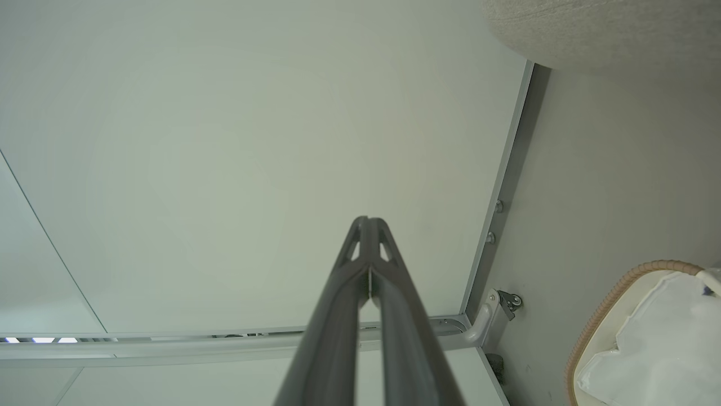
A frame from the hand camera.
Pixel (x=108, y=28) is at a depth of 500 millimeters.
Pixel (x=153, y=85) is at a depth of 553 millimeters.
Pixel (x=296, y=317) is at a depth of 891 millimeters.
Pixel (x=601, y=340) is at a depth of 368 millimeters.
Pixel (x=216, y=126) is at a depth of 603 millimeters.
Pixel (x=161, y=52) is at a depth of 530 millimeters.
